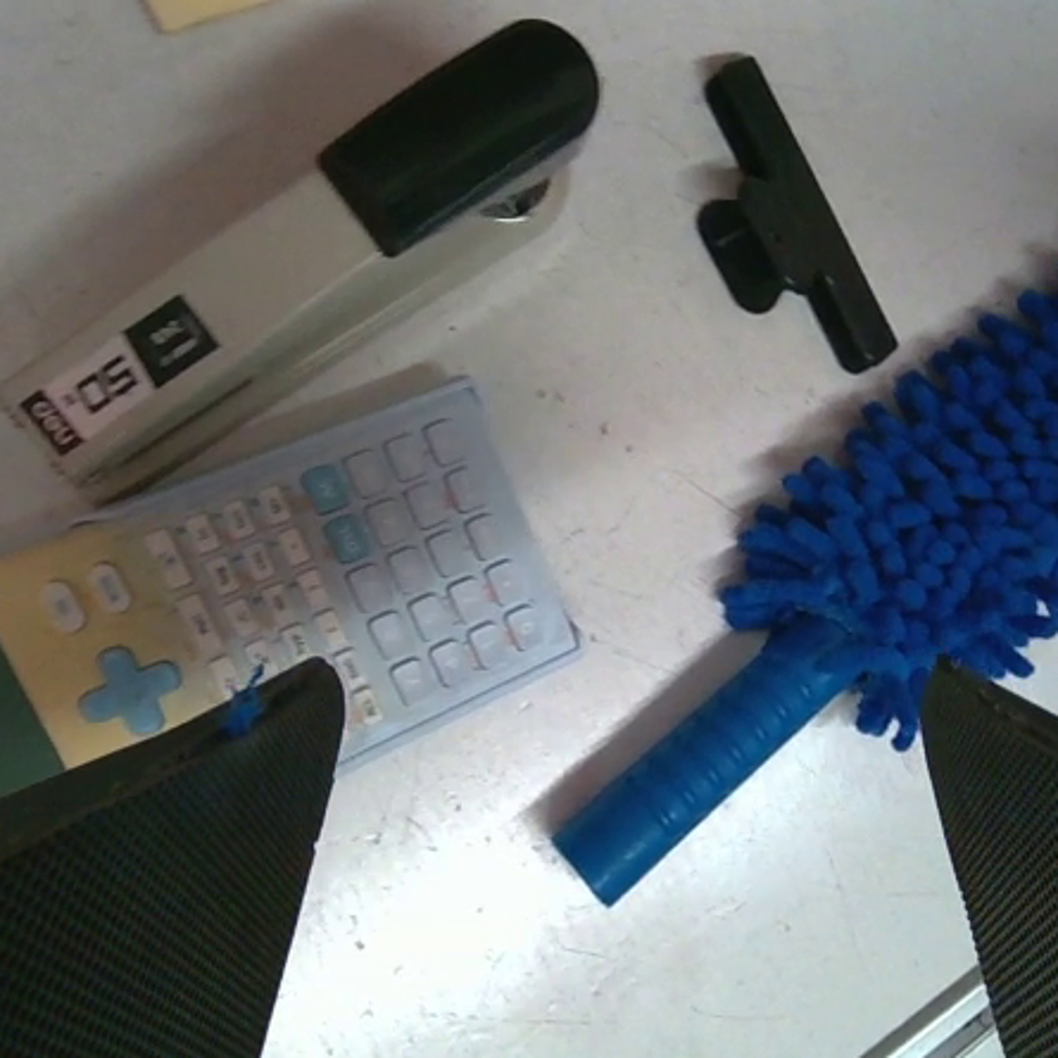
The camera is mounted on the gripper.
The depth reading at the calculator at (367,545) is 0.23 m.
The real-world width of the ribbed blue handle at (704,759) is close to 0.02 m.
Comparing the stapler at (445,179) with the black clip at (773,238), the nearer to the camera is the stapler.
